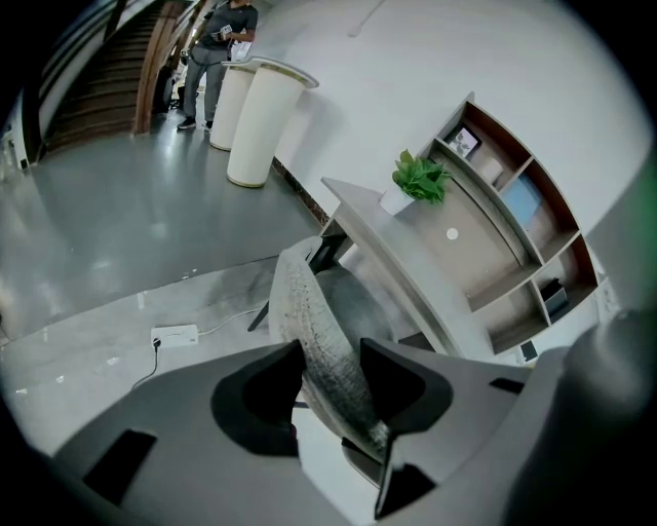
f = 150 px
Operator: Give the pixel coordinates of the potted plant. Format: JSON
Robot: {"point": [417, 181]}
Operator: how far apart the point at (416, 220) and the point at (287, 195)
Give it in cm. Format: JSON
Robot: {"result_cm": 89.6}
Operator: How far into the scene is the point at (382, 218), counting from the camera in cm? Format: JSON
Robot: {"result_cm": 46.6}
